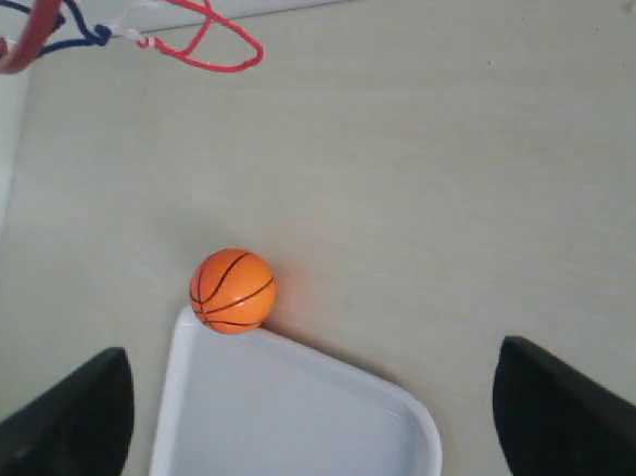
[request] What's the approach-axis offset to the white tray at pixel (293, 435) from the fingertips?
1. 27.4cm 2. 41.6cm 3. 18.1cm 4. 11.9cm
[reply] 3
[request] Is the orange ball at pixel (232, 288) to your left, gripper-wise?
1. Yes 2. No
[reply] 1
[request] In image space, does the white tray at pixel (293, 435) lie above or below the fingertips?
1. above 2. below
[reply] 2
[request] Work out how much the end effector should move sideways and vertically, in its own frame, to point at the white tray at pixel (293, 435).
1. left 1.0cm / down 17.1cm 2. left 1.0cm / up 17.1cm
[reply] 1
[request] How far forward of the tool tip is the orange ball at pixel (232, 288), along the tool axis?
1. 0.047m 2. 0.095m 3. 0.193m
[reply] 3
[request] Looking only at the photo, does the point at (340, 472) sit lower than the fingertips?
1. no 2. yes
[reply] 2
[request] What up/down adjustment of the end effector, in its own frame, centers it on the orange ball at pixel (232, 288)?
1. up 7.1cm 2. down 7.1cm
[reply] 2
